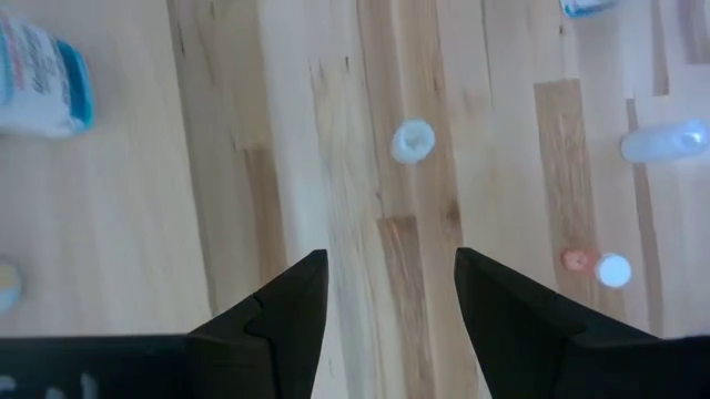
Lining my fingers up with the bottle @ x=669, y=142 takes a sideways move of 0.254 m to the right.
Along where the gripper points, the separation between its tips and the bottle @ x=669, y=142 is 0.207 m.
